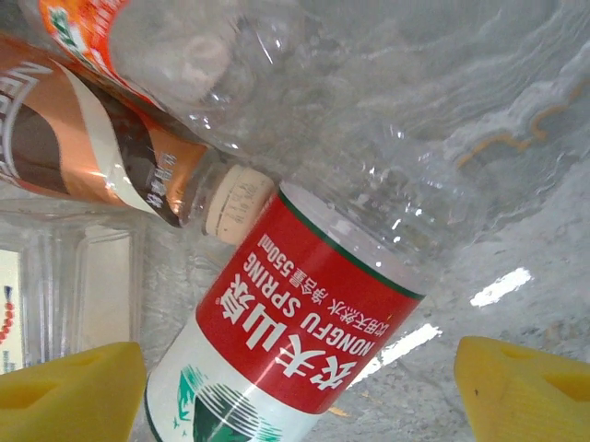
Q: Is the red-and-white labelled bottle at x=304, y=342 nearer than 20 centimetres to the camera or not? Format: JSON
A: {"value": true}
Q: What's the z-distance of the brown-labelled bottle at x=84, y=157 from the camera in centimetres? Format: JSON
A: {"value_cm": 12.9}
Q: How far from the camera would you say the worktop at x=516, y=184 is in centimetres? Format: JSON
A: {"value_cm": 14.4}
